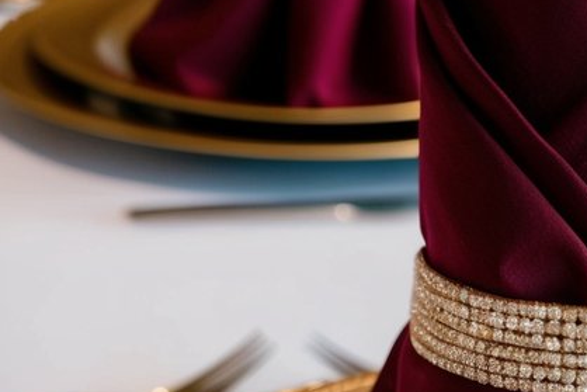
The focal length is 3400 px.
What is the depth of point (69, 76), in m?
1.387
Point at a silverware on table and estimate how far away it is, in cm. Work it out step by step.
Position in the image: (274, 210)
Edges: (127, 212), (413, 203)
Apparent size = sqrt((413 - 127)**2 + (212 - 203)**2) = 286 px
Actual size ~ 11.0 cm
Distance from the camera = focal length * actual size / apparent size = 3400 * 11.0 / 286 = 130.8 cm
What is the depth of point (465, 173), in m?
0.947
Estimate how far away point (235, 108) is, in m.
1.340
